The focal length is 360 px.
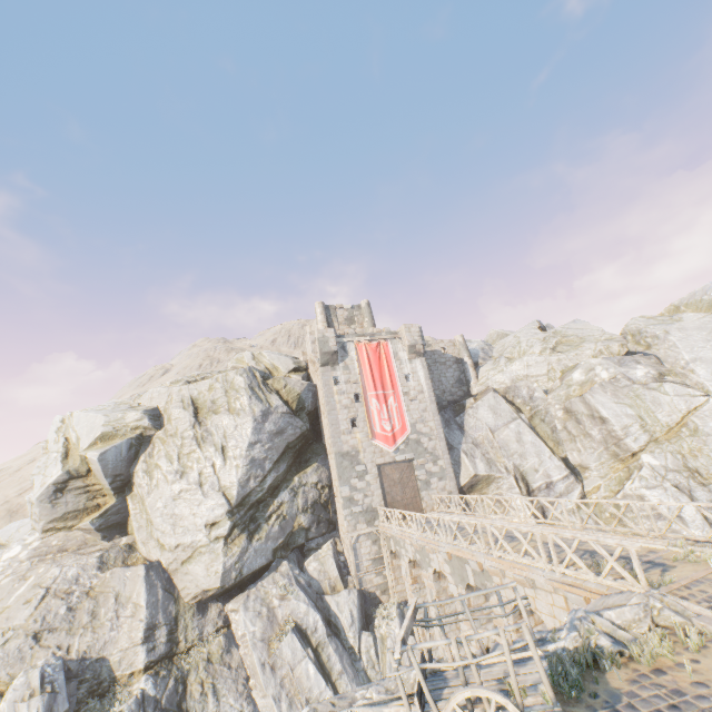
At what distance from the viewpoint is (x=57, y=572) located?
2036cm

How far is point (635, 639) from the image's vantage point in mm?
6855

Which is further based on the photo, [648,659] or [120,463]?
[120,463]

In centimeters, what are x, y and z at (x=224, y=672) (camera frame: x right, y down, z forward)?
(-675, 1620, 1822)

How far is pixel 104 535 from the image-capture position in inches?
899

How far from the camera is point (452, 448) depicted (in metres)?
29.4

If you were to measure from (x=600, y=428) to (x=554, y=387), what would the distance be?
17.4ft

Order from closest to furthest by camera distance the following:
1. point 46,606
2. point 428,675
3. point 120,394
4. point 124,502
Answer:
point 428,675, point 46,606, point 124,502, point 120,394

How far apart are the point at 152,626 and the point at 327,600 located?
941cm

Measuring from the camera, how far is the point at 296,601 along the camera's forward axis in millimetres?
20500

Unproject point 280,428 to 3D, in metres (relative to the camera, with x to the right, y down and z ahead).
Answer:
(-5.40, 5.24, 25.61)

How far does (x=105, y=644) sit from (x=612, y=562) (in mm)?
23004

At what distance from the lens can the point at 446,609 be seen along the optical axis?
17.8m

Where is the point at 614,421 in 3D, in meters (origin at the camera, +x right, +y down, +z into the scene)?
(18.37, 4.62, 25.28)

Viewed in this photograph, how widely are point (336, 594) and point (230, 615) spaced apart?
614 centimetres

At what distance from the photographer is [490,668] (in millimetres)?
5582

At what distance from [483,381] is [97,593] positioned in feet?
103

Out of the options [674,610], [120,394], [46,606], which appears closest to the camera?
[674,610]

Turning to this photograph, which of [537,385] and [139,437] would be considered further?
[537,385]

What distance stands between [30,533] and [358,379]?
24386mm

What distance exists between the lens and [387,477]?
26.1 m

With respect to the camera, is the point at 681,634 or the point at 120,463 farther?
the point at 120,463

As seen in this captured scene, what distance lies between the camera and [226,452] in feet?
77.3
